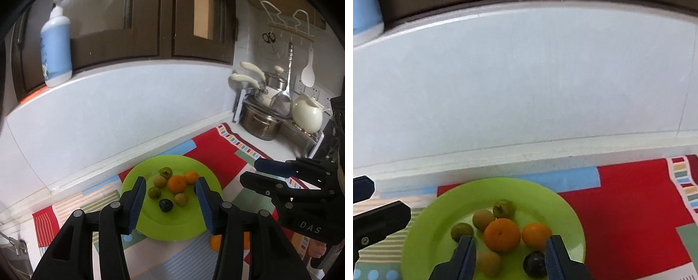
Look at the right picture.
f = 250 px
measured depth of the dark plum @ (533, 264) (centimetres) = 22.9
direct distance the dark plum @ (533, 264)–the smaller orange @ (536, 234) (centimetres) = 3.6
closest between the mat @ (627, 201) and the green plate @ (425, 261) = green plate
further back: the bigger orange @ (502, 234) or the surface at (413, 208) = surface at (413, 208)
